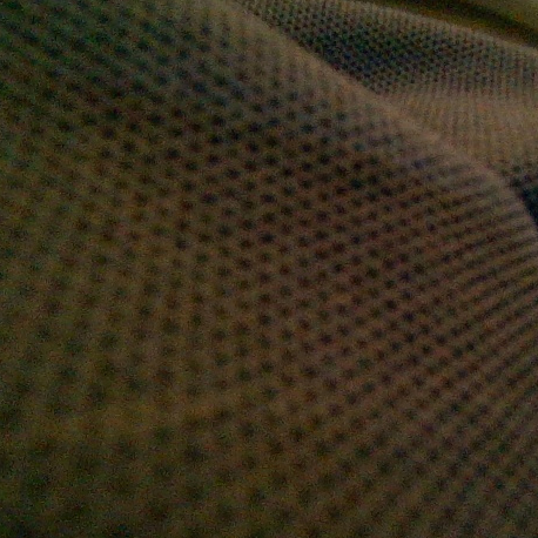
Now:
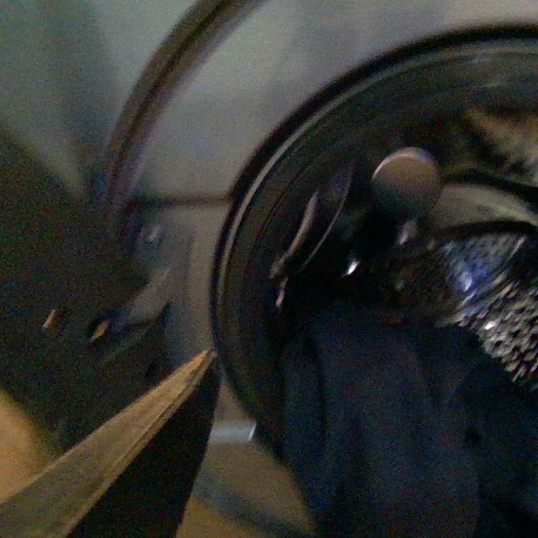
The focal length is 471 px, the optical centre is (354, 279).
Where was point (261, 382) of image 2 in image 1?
out of view
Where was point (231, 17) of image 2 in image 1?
out of view
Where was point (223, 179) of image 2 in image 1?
out of view
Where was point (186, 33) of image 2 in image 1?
out of view
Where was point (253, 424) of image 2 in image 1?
out of view
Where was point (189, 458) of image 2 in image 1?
on the gripper
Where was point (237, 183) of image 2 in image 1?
out of view
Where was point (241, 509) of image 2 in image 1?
out of view
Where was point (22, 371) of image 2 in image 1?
out of view
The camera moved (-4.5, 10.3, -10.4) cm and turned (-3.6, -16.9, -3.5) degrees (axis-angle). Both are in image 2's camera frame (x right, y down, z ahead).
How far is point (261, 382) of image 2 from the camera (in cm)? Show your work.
Same point in image 1: out of view, so can't triangulate
Depth by eye ≈ 34.5 cm
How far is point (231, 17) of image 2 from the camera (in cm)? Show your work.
Same point in image 1: out of view, so can't triangulate
Depth by eye ≈ 21.9 cm
